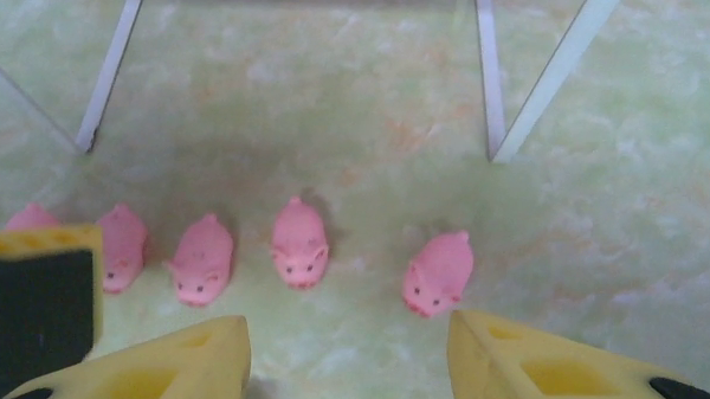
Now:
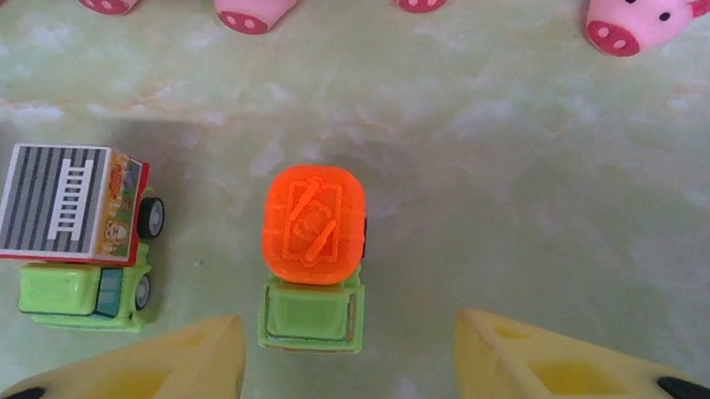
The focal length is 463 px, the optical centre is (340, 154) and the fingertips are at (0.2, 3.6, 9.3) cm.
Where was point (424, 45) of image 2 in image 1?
[306, 309]
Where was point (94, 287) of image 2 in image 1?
out of view
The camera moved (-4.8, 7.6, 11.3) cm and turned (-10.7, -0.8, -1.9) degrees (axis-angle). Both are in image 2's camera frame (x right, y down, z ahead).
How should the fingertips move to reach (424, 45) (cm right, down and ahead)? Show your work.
Same point in image 1: (306, 309)
Lens distortion: small
With the camera's turn undone = (306, 309) rotated by (10.7, 0.8, 1.9) degrees = (310, 216)
Parallax in y = 216 − 45 = 171 px
Pixels from centre = 216 − 154 = 62 px
Depth = (focal length × move down − pixels from centre × move ahead) / parallax = (463 × 7.6 − 62 × 11.3) / 171 = (3518.8 − 700.6) / 171 = 2818.2 / 171 = 16.5 cm
Right of the camera = (x − centre x) × depth / focal length = (424 − 340) × 16.5 / 463 = 3.0 cm
Down from the camera = (y − centre y) × depth / focal length = (45 − 154) × 16.5 / 463 = -3.9 cm
Offset = (right, down, depth) − fingertips = (3.0, -3.9, 16.5) − (0.2, 3.6, 9.3) = (2.8, -7.5, 7.2) cm
Between the fingers? no
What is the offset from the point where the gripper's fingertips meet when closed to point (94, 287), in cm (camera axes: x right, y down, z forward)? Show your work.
Same point in image 1: out of view, so can't triangulate
Depth ≈ 11.6 cm
Right of the camera ≈ -6.3 cm
Down from the camera ≈ 3.4 cm
Offset = (right, down, depth) − fingertips = (-6.3, 3.4, 11.6) − (0.2, 3.6, 9.3) = (-6.5, -0.2, 2.3) cm
Between the fingers? no
